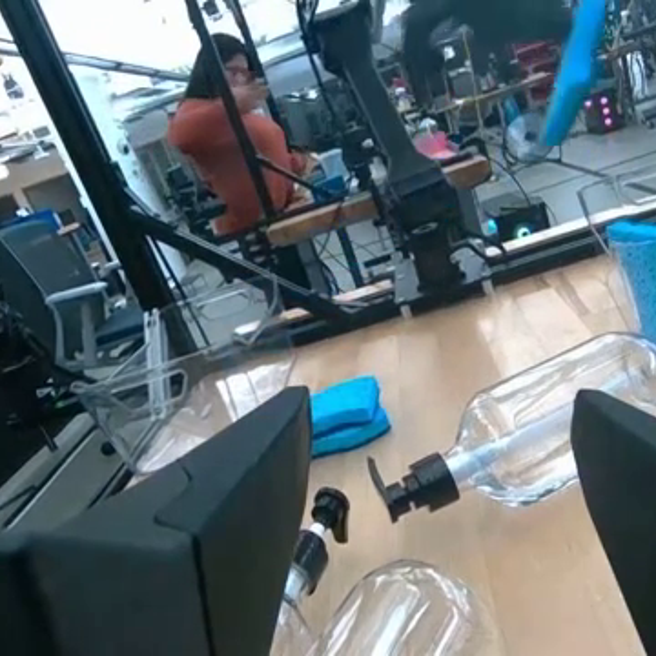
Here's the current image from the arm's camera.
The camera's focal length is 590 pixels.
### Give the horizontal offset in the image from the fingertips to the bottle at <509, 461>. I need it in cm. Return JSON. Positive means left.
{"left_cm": -6.4}

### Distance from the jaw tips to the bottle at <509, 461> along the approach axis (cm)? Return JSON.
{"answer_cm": 20.6}

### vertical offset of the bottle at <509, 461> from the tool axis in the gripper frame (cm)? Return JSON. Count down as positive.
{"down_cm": 14.4}

